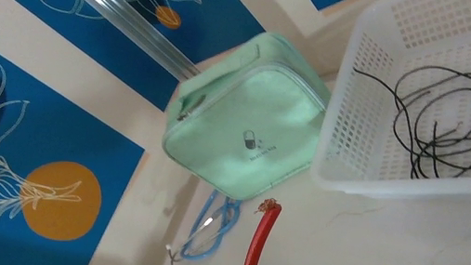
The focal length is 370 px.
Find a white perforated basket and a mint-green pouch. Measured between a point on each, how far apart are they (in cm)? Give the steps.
White perforated basket: pixel (470, 20), depth ~ 53.8 cm
Mint-green pouch: pixel (245, 119), depth ~ 56.2 cm
Gap in the image plane ~ 36.4 cm
Depth gap = 56.2 - 53.8 = 2.4 cm
Distance = sqrt(gap in the image plane**2 + depth gap**2) = sqrt(36.4**2 + 2.4**2) = 36.5 cm
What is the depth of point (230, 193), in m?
0.698
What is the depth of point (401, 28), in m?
0.595
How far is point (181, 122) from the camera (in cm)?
55.8
